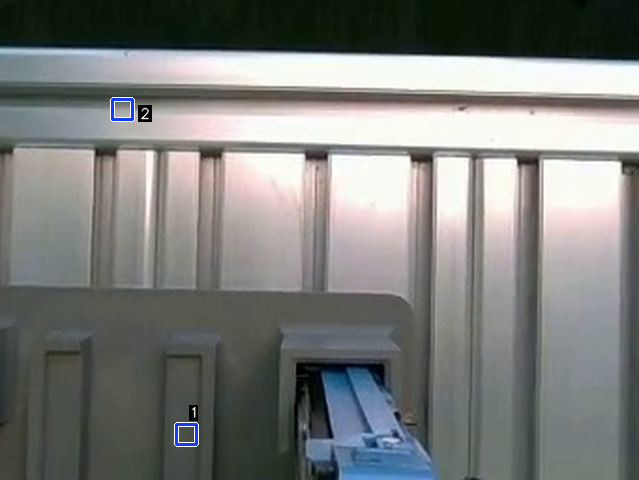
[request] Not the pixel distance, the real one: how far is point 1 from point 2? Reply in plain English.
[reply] As the crow flies, point 1 to point 2 is 0.121 meters.
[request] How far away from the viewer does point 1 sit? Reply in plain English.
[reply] The camera sees point 1 at a depth of 0.262 meters.
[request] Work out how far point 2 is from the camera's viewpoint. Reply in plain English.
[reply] Looking through the camera, point 2 is about 0.277 meters away.
